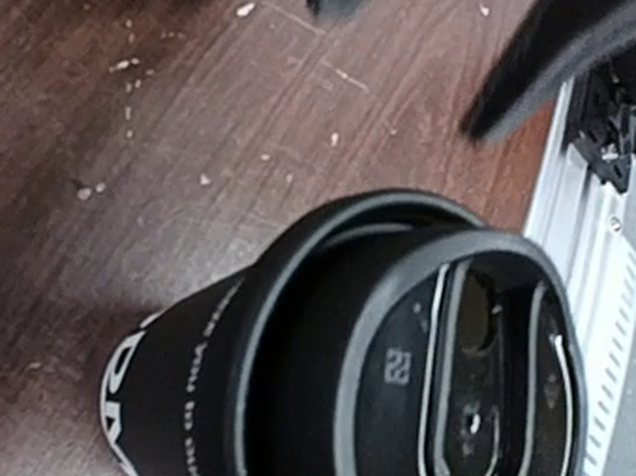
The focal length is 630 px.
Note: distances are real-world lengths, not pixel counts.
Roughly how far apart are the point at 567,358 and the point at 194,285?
12.9 cm

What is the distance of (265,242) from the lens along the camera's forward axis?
228 mm

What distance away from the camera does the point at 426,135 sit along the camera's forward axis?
0.292m

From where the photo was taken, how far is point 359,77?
0.273 metres

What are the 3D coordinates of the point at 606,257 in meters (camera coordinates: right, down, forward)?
(0.183, 0.013, 0.371)

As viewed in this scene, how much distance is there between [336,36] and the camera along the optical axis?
0.270 m

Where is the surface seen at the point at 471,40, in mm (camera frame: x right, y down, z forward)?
(86, -110, 332)

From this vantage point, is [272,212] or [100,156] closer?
[100,156]

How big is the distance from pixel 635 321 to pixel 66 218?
354mm

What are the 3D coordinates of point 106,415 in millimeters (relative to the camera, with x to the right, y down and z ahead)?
(-61, 52, 171)

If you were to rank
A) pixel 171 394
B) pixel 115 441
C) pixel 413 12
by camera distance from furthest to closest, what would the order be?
pixel 413 12
pixel 115 441
pixel 171 394

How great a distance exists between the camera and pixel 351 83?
0.886 feet

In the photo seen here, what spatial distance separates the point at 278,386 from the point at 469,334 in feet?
0.120

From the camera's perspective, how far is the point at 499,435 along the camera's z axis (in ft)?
0.359

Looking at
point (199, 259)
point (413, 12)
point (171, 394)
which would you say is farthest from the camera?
point (413, 12)

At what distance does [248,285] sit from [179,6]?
16.4 cm

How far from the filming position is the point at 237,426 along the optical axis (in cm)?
8.9

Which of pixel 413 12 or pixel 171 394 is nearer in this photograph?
pixel 171 394

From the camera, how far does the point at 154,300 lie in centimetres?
19.9

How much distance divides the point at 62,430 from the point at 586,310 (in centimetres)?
29.0

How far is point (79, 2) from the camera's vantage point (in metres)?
0.200

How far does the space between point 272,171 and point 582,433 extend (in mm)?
153

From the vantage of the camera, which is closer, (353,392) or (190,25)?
(353,392)
